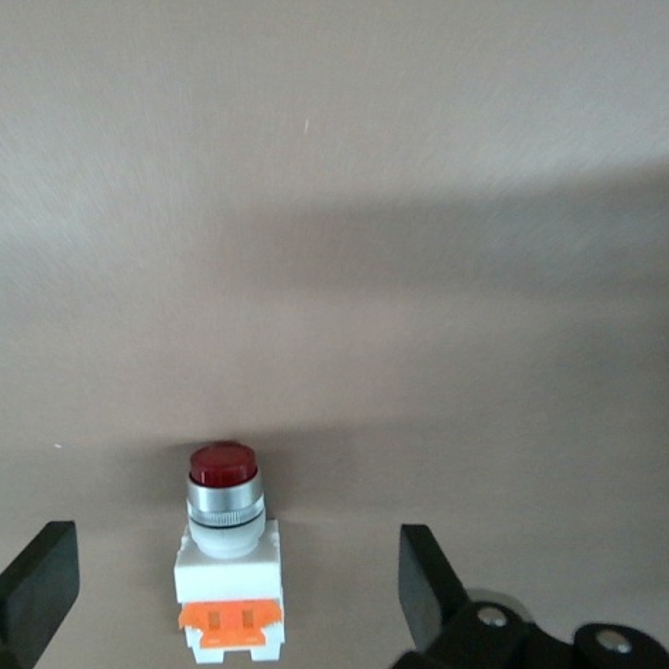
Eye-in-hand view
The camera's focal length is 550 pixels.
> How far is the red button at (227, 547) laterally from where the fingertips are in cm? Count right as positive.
-0.5
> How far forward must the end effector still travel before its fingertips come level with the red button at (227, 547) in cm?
2.2
